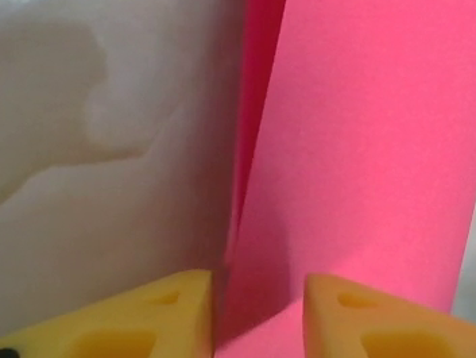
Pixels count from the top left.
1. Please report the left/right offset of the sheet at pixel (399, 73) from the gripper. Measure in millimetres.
right 33 millimetres
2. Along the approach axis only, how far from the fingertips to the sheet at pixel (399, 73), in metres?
approximately 0.047 metres
